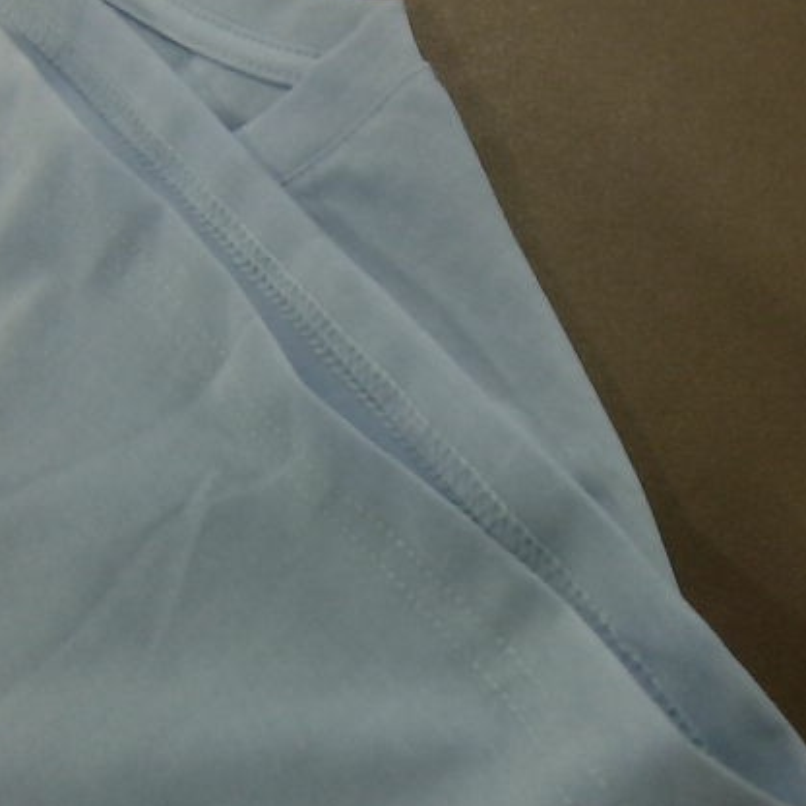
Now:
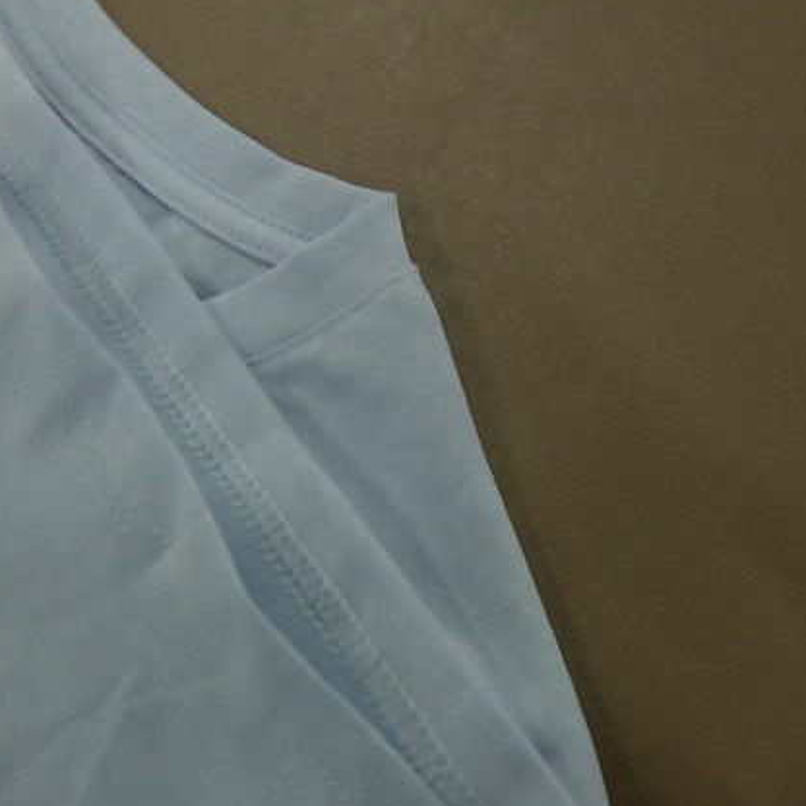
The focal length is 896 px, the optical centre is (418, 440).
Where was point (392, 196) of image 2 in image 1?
[399, 1]
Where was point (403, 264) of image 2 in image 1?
[415, 62]
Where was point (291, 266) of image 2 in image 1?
[309, 84]
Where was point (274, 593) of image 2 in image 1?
[327, 384]
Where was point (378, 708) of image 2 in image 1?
[434, 471]
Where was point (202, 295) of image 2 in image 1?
[231, 126]
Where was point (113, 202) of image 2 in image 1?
[137, 51]
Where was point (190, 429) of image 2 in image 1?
[234, 248]
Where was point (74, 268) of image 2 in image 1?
[111, 120]
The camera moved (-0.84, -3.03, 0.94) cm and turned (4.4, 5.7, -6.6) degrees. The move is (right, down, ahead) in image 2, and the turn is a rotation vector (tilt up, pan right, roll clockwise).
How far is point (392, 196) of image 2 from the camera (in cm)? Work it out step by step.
In image 1: (399, 1)
Lens distortion: small
With the camera's turn undone = (399, 1) rotated by (-4.4, -5.7, 6.6) degrees = (357, 77)
Disparity in y = 77 - 196 = -119 px
Pixels from centre = 77 - 440 = -363 px
Depth = (focal length * move down - pixels from centre * move ahead) / disparity = (896 * (-3.03) - (-363) * 0.94) / (-119) = (-2714.88 - (-341.22)) / (-119) = -2373.66 / (-119) = 19.9 cm
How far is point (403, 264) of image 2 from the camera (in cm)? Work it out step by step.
In image 1: (415, 62)
Lens distortion: small
With the camera's turn undone = (415, 62) rotated by (-4.4, -5.7, 6.6) degrees = (366, 137)
Disparity in y = 137 - 264 = -127 px
Pixels from centre = 137 - 440 = -303 px
Depth = (focal length * move down - pixels from centre * move ahead) / disparity = (896 * (-3.03) - (-303) * 0.94) / (-127) = (-2714.88 - (-284.82)) / (-127) = -2430.06 / (-127) = 19.1 cm
